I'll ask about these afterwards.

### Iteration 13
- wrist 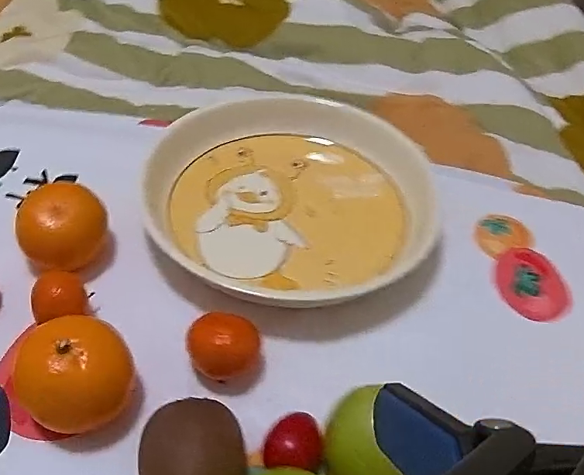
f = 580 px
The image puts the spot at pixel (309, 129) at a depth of forty-five centimetres.
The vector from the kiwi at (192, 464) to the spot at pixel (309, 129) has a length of twenty-eight centimetres.
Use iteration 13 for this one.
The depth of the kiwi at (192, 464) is twenty-four centimetres.
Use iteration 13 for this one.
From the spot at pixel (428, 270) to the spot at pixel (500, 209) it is ten centimetres.

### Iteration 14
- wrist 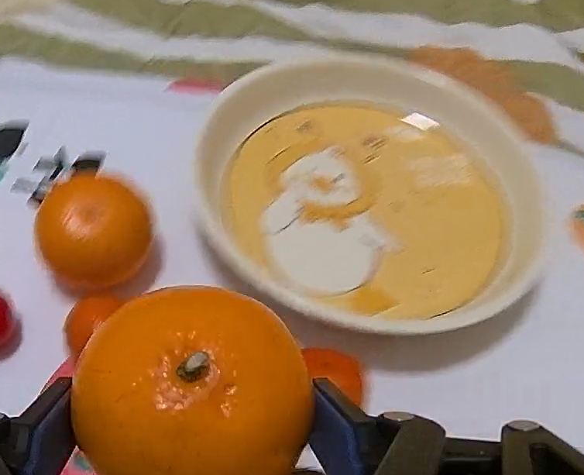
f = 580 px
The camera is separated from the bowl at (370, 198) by thirty-two centimetres.
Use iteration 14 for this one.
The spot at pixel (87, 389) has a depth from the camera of eleven centimetres.
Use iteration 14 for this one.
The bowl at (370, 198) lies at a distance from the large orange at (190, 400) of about twenty-three centimetres.
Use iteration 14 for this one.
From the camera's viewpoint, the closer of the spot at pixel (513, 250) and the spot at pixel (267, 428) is the spot at pixel (267, 428).
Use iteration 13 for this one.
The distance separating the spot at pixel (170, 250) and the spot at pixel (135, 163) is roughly thirteen centimetres.
